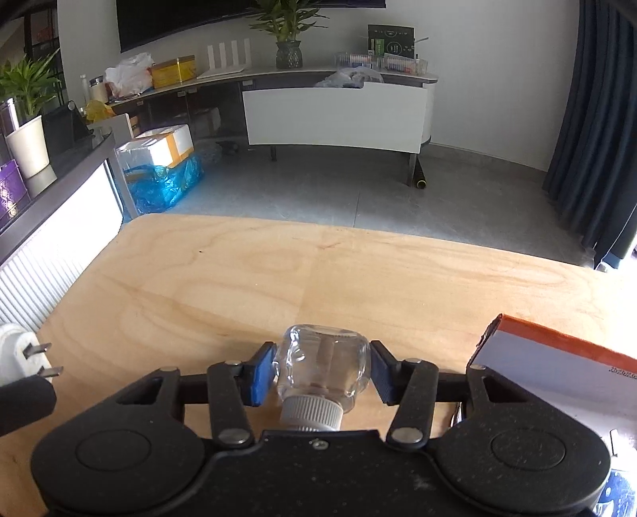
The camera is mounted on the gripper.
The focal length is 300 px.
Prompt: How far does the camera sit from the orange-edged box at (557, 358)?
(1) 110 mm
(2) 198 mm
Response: 1

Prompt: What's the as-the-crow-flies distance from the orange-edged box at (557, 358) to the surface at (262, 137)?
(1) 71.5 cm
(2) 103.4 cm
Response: 2

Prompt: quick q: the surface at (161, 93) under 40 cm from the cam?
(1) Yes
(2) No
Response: 2

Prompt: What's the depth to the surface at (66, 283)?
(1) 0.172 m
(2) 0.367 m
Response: 2

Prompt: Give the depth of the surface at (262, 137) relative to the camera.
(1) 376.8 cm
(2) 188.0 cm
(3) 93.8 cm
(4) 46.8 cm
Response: 3

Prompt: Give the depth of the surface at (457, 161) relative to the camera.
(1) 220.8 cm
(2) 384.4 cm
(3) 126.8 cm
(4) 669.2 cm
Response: 3

